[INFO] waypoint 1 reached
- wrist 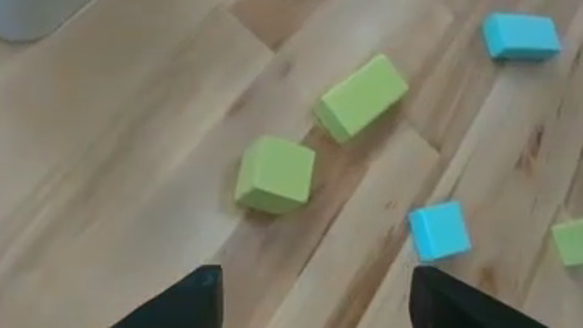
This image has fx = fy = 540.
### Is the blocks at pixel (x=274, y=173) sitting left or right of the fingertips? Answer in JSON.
{"estimate": "left"}

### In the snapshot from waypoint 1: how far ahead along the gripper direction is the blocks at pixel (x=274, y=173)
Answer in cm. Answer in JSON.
{"estimate_cm": 16.5}

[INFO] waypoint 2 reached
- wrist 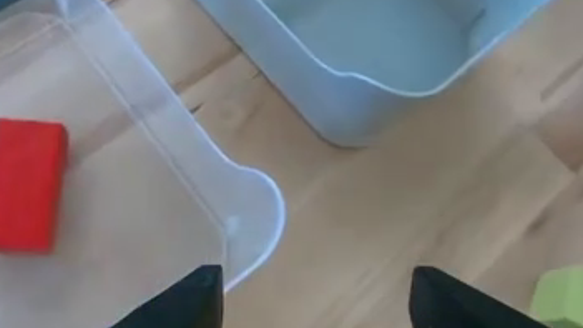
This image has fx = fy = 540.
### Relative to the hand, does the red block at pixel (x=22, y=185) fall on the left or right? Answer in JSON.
{"estimate": "left"}

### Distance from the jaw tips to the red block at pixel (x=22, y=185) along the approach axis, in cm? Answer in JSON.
{"estimate_cm": 13.6}

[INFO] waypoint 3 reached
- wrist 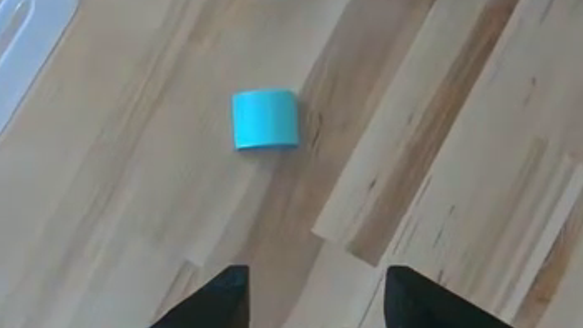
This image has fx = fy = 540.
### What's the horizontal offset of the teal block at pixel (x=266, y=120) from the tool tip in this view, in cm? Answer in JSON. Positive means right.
{"right_cm": -1.7}

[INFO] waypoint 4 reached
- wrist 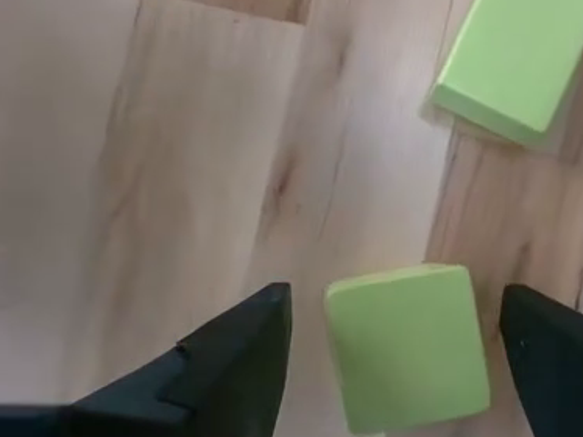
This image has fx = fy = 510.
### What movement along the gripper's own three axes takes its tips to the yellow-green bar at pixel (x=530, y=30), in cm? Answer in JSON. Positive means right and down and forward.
{"right_cm": 3.2, "down_cm": -5.7, "forward_cm": 3.6}

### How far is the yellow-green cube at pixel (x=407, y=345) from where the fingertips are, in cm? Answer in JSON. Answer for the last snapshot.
{"estimate_cm": 0.9}

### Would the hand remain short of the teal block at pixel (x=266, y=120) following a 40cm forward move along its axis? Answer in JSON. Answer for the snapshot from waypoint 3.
{"estimate": false}

